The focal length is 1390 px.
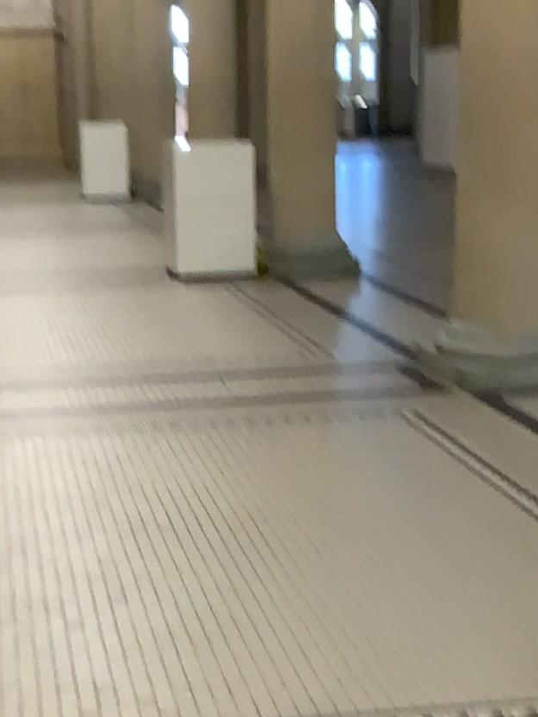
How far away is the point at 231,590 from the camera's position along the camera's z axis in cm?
387

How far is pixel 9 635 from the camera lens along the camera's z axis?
139 inches

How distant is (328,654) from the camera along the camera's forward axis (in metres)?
3.42

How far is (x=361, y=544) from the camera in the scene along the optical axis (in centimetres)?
424

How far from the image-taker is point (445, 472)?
16.3ft
